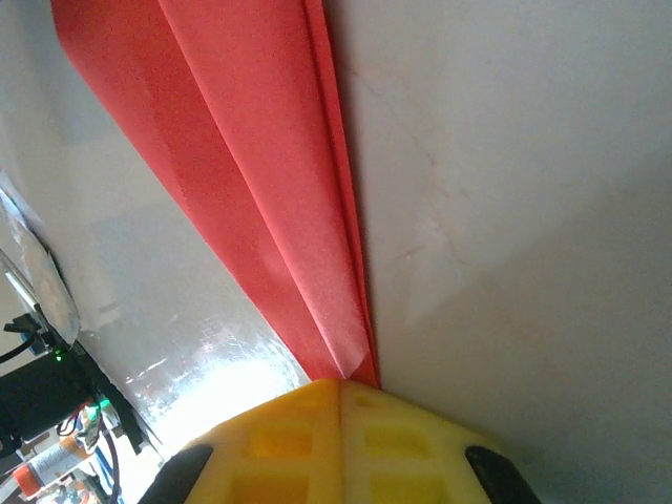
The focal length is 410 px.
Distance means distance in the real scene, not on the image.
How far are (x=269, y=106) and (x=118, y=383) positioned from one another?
0.320 meters

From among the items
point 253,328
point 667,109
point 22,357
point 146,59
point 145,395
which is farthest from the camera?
point 22,357

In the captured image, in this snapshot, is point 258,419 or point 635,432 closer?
point 635,432

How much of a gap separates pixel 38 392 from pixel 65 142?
28.7cm

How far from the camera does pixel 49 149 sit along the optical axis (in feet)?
0.598

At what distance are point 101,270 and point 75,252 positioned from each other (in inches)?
1.55

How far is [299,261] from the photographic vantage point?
8.1 cm

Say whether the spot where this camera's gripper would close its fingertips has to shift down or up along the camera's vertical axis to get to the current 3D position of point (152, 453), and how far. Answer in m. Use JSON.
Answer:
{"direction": "down", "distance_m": 0.134}

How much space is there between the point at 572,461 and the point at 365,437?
3.1 cm

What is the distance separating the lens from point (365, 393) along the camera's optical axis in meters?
0.083

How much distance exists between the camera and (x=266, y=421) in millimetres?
72

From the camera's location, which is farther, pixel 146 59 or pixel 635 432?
pixel 146 59

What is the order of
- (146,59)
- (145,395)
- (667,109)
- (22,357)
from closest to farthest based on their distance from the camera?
(667,109)
(146,59)
(145,395)
(22,357)

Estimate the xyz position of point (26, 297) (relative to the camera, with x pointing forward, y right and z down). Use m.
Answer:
(0.515, -0.388, 0.057)

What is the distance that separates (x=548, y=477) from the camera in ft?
0.212

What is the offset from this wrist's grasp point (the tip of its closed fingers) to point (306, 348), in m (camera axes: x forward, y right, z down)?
(0.001, -0.008, -0.012)

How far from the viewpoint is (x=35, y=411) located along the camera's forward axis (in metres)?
0.344

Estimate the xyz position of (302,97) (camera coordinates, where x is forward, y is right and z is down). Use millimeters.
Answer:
(63, -5, -24)

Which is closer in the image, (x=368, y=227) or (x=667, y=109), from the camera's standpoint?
(x=667, y=109)

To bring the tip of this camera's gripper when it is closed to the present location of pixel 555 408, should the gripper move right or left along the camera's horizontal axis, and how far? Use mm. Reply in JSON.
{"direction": "right", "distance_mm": 30}

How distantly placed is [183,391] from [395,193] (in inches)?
6.76

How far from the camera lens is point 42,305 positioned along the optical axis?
31.1 cm

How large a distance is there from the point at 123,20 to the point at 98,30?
13 millimetres

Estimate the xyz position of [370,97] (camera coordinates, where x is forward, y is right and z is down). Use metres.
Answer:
(0.059, 0.005, -0.022)

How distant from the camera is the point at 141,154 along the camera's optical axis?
0.111 meters

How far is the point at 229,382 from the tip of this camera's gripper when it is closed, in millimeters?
67

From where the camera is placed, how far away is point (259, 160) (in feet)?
0.247
